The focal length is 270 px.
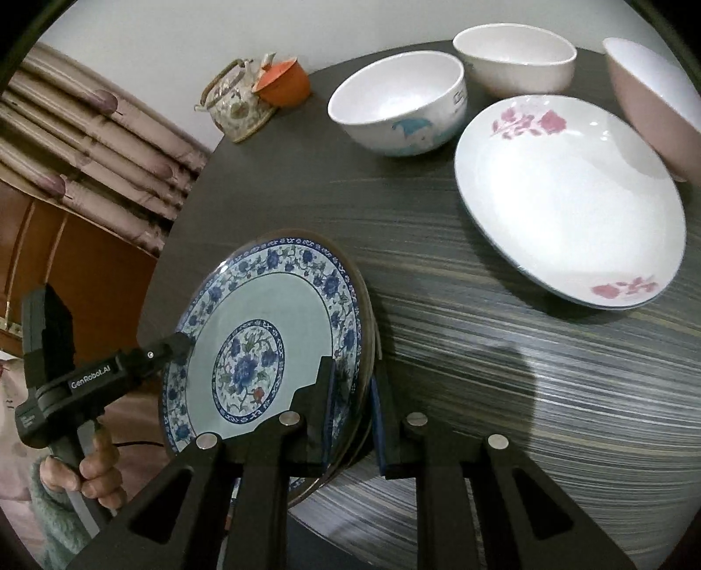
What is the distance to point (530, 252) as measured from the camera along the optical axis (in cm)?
12.6

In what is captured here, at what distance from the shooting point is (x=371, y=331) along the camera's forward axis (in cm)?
12.3

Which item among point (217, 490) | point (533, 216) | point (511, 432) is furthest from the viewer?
point (533, 216)

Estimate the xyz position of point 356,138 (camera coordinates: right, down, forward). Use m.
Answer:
(0.006, -0.116, 0.181)

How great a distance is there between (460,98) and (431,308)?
14.6 cm

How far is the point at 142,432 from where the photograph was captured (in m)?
0.67

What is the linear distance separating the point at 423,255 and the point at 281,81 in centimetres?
33.3

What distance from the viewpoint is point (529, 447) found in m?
0.10

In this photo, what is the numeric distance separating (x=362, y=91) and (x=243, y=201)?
0.20 m

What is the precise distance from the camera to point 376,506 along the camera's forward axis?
0.13 metres

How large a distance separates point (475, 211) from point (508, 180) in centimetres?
5.4

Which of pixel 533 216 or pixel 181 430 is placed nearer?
pixel 533 216

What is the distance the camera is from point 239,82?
12.45 inches

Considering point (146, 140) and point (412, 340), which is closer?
point (412, 340)

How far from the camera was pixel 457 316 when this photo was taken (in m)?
0.15

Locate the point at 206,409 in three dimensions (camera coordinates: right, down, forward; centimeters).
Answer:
(-11.2, 9.2, 17.9)

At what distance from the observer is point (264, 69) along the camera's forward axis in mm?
286
